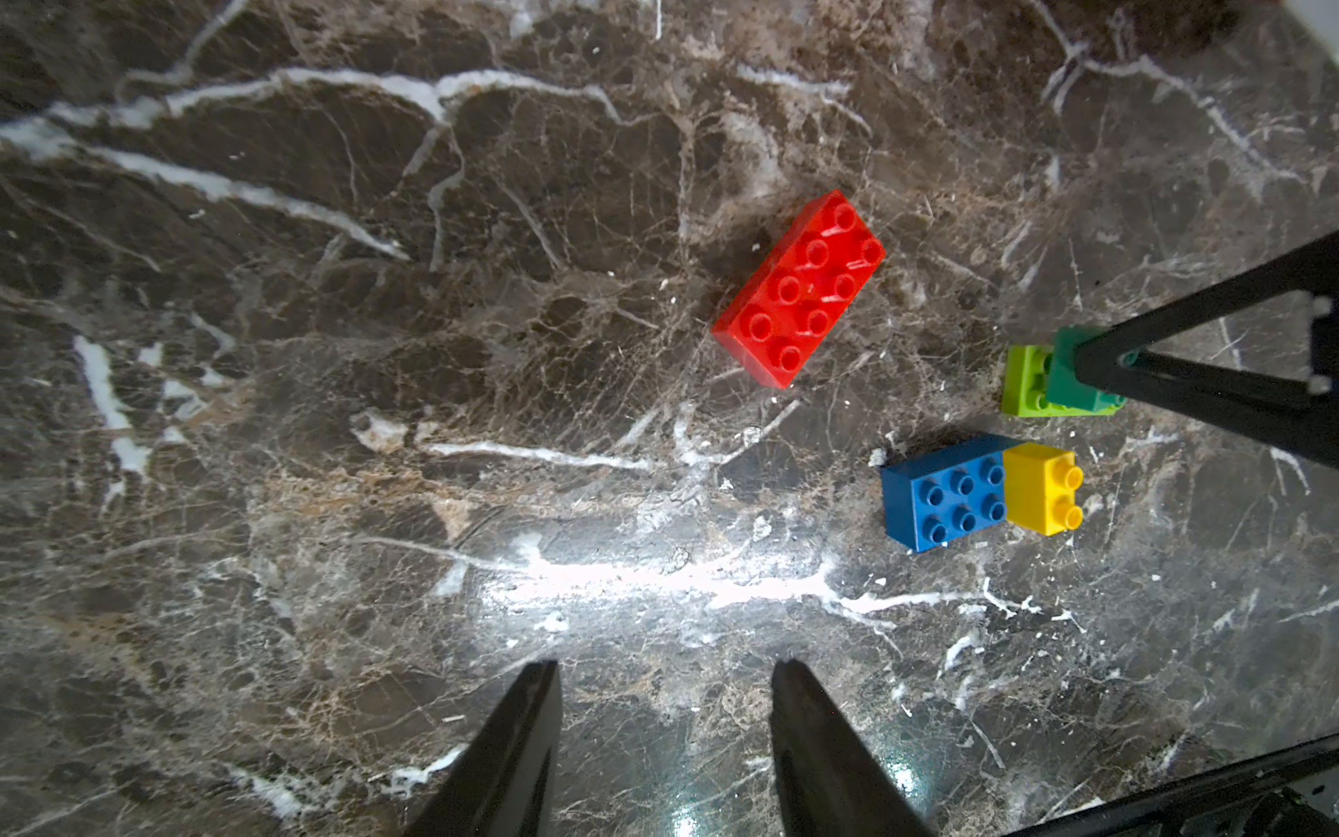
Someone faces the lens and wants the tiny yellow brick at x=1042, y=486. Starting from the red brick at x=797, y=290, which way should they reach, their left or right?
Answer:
left
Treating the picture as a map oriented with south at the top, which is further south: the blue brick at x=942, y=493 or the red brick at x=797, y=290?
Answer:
the red brick
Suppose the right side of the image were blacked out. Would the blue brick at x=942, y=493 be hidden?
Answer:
yes
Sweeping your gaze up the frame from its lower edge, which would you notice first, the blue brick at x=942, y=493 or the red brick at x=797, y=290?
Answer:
the blue brick
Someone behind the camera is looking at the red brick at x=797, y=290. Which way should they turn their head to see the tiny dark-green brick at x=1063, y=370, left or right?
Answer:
right
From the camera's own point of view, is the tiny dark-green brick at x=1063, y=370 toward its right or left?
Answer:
right
